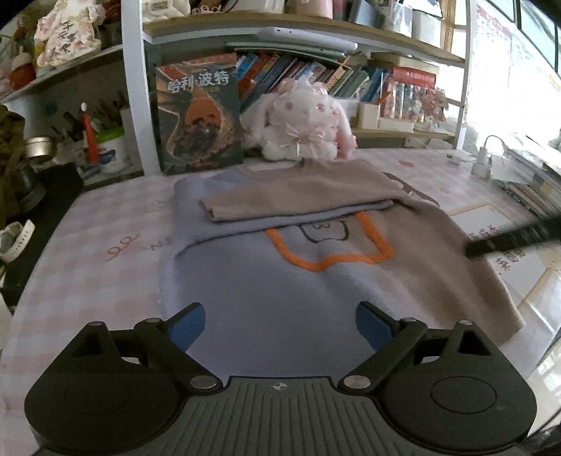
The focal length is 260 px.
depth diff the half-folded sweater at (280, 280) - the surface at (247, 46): -21cm
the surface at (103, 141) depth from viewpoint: 47cm
